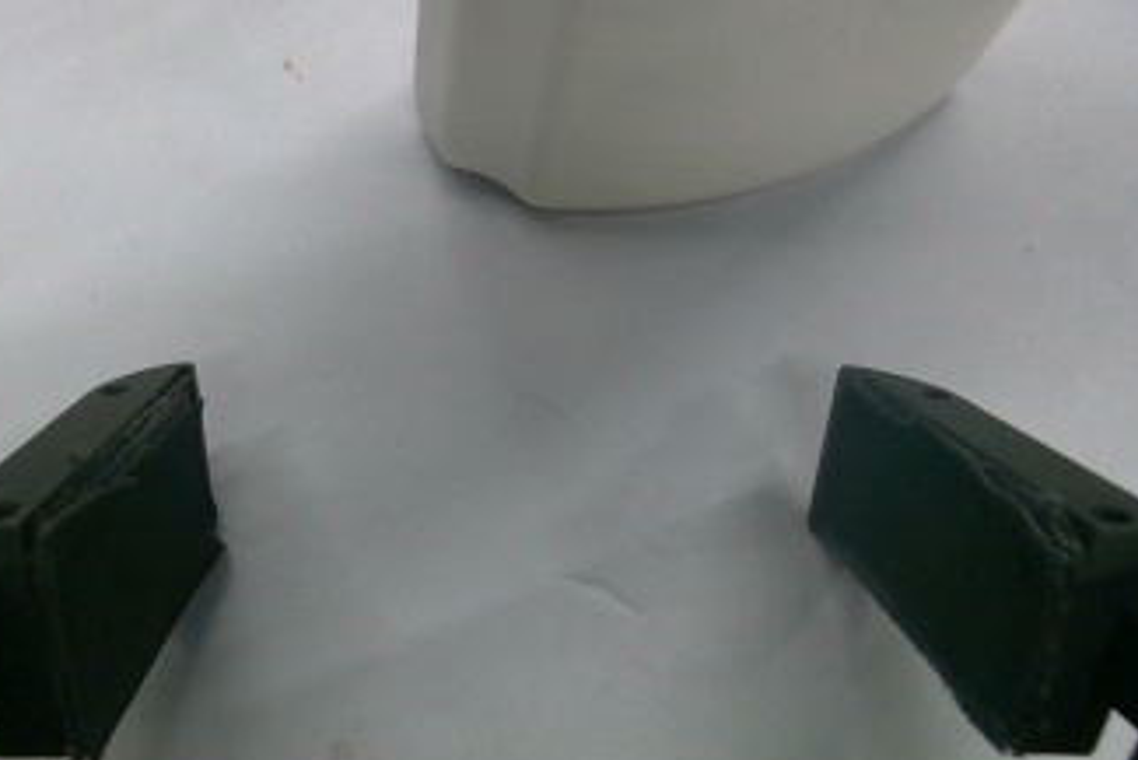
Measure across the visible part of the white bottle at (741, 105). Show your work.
True span ~ 8.6 cm
Endpoints: (418, 105), (929, 105)
Apparent span = 929 - 418 = 511 px
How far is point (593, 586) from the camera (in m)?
0.096
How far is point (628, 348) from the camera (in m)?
0.111
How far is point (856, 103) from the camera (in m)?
0.114
